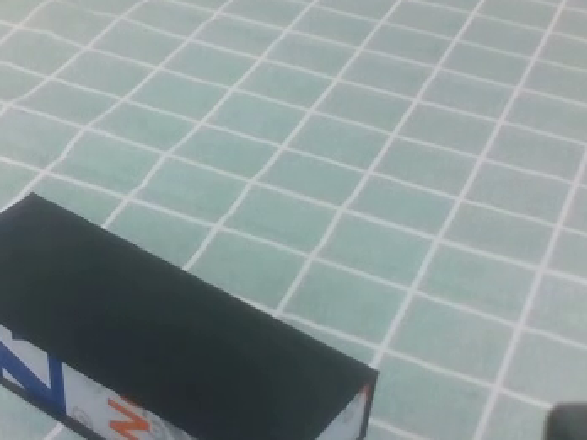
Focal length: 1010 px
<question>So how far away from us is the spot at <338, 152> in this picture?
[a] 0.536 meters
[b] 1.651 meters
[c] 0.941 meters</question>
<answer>[a] 0.536 meters</answer>
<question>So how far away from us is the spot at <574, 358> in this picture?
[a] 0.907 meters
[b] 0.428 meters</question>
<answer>[b] 0.428 meters</answer>
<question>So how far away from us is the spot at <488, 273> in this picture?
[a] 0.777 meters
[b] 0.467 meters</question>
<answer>[b] 0.467 meters</answer>
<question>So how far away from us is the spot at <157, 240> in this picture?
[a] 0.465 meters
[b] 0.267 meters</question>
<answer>[a] 0.465 meters</answer>
